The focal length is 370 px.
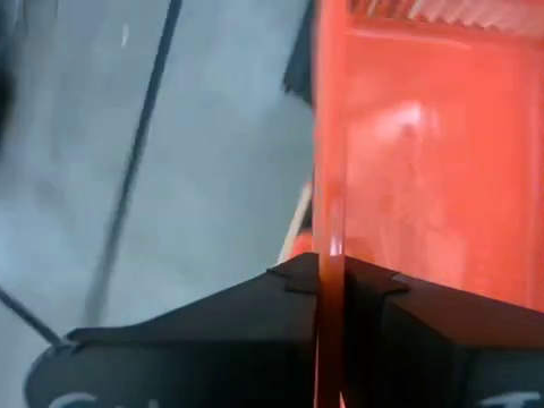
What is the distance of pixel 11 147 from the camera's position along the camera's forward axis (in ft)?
2.05

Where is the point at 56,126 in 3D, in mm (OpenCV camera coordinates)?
(-355, -127, 615)

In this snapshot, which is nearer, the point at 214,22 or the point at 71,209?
the point at 214,22

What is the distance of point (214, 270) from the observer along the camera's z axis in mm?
458

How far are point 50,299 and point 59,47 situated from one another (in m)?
0.41

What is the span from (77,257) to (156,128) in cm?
24.9

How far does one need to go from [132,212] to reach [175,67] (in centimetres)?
21.2

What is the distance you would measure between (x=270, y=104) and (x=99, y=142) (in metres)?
0.30

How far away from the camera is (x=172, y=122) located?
19.82 inches

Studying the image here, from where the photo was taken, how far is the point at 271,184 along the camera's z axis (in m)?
0.42

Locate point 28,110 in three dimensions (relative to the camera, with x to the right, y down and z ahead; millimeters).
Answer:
(-393, -151, 606)

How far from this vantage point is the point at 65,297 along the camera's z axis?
599mm

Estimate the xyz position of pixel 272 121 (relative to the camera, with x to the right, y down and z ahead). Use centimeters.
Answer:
(0.1, -9.5, 42.5)

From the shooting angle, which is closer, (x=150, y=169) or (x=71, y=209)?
(x=150, y=169)

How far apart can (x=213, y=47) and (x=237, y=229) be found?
0.775 feet

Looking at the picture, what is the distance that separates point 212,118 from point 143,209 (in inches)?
6.53

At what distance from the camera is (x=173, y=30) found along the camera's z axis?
0.51 m

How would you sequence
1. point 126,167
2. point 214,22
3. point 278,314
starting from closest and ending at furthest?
point 278,314 < point 214,22 < point 126,167

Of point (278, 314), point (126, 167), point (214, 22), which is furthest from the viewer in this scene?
point (126, 167)

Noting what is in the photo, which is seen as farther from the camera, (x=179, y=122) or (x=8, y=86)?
(x=8, y=86)

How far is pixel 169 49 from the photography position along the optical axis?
1.684 feet

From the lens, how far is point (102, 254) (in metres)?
0.56

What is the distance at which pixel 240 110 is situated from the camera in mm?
448
